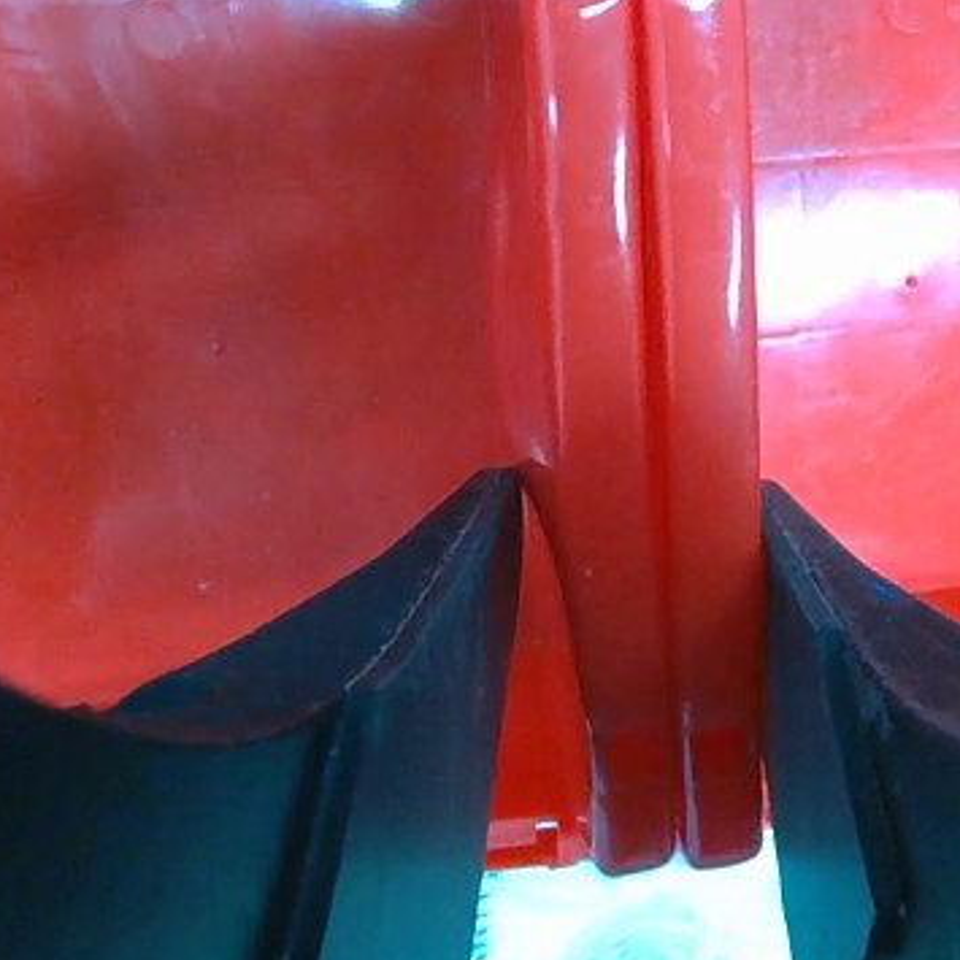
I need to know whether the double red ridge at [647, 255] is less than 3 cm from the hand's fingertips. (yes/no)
No.
